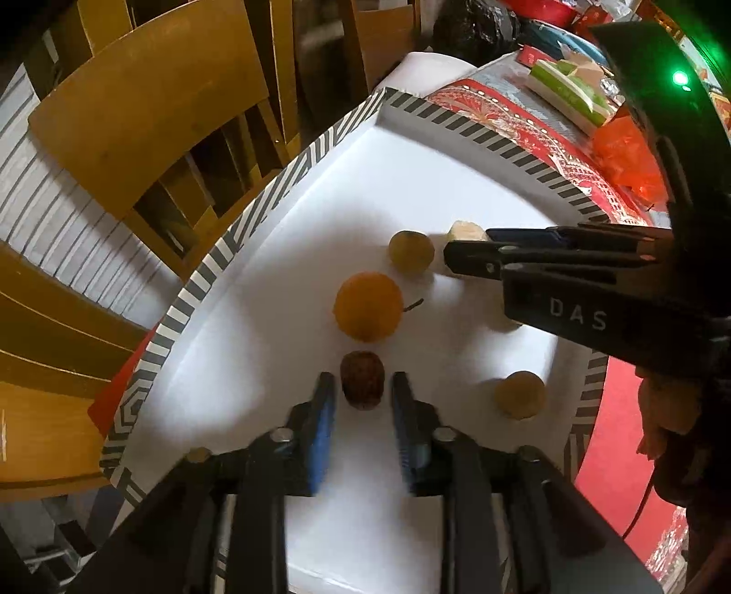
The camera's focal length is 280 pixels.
For a two-finger grasp, how wide is the dark brown fruit at x=362, y=378, in millimetres? Digits only.
19

Compare the depth of the dark brown fruit at x=362, y=378 and the small tan fruit at x=411, y=251. Which is farther?
small tan fruit

Tell me how wide the small tan fruit at x=411, y=251 is. (in millimetres) Digits only.
26

Could you work out the distance between the dark brown fruit at x=362, y=378 and the small tan fruit at x=411, y=251, in millimetres? Digits only.
73

